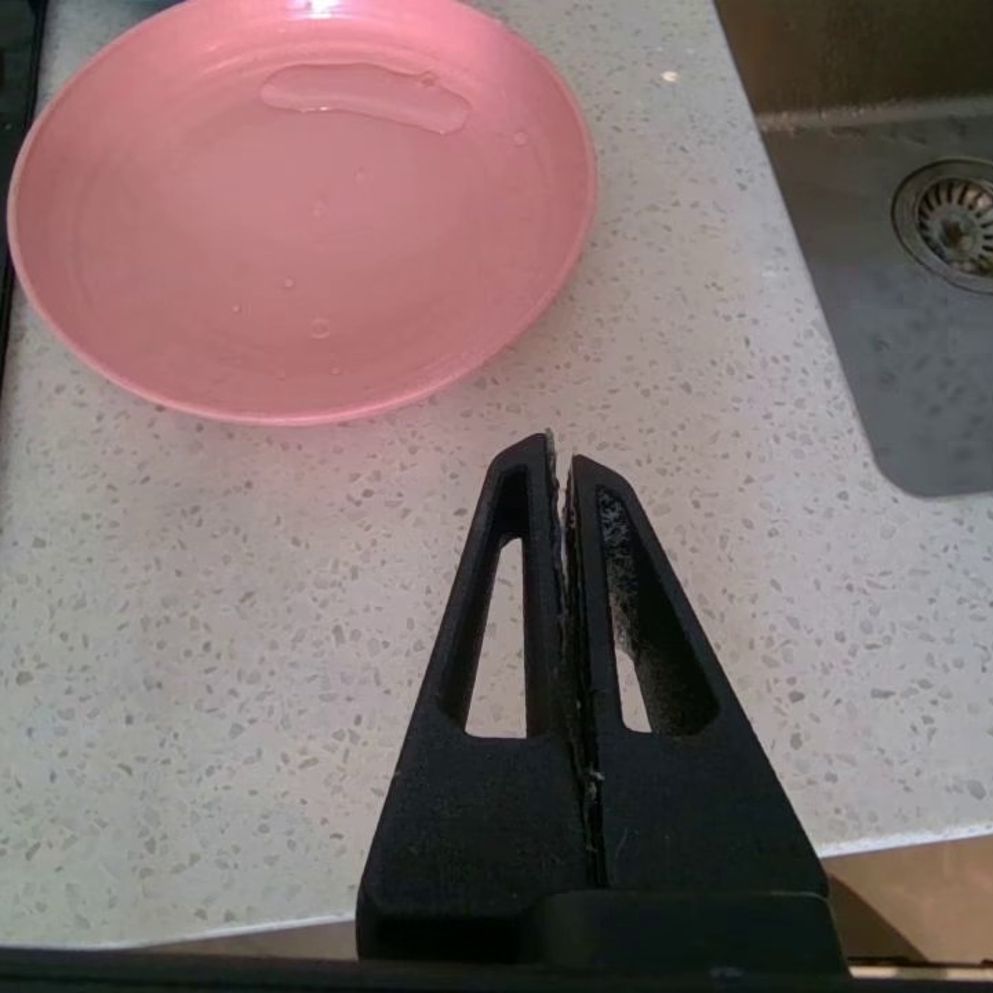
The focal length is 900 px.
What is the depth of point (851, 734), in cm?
25.6
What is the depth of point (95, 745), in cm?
25.5
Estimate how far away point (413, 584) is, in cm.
27.6
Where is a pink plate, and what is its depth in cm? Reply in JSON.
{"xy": [297, 207], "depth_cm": 34.7}
